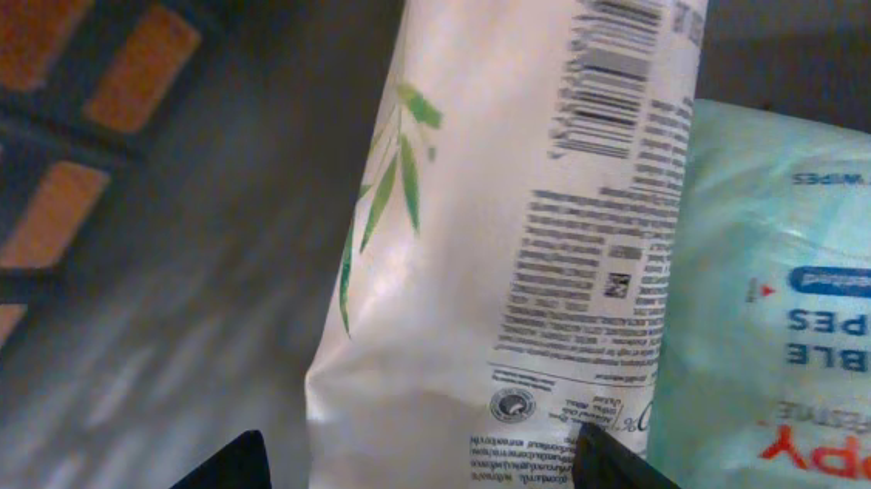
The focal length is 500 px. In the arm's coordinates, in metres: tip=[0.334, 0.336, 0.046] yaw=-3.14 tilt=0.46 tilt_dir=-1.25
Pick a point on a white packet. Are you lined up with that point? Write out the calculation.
White packet: at (532, 292)
Going straight down, the gripper lands at: (420, 456)
Offset right in the picture ≈ 0.020 m
Offset up in the picture ≈ 0.032 m
Picture right, in the arm's axes = (cos(yaw), sin(yaw)) = (cos(-3.14), sin(-3.14)) = (-1.000, -0.002)
Picture up, in the arm's axes = (-sin(yaw), cos(yaw)) = (0.002, -1.000)
Move = offset right × picture right + offset up × picture up = 0.020 × (-1.000, -0.002) + 0.032 × (0.002, -1.000) = (-0.020, -0.032) m
Goal = tip + move = (0.334, 0.336) + (-0.020, -0.032) = (0.314, 0.304) m
Length of the move = √((-0.020)² + (-0.032)²) = 0.038 m
Lined up (within 0.02 m)? 0.038 ≥ 0.02, so no
